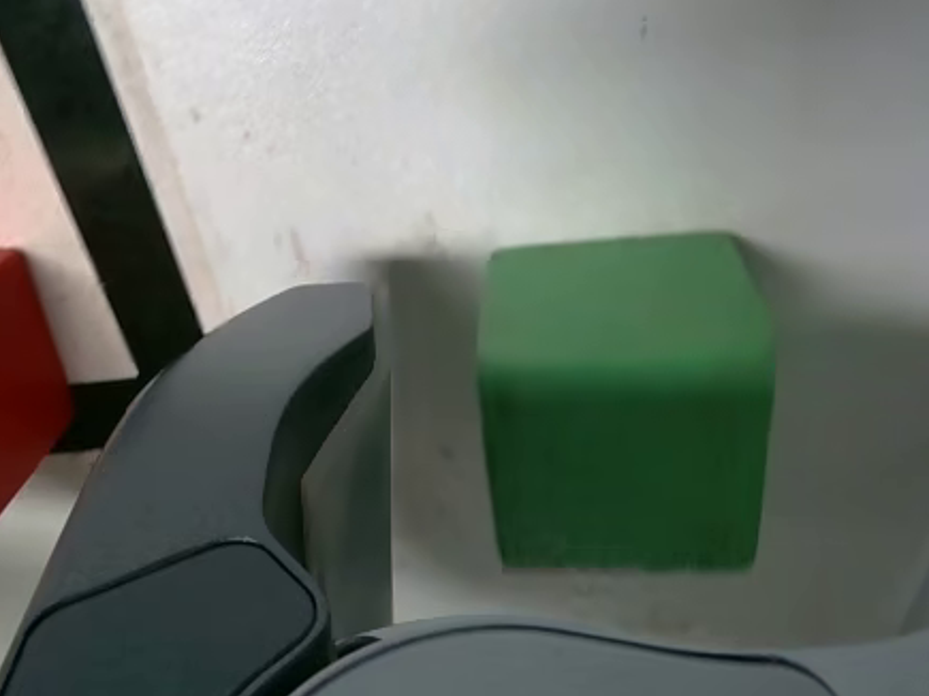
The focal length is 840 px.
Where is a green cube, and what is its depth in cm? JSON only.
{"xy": [624, 349], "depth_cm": 11.3}
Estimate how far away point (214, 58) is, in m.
0.134
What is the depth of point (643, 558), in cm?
12.7
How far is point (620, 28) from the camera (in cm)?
12.1
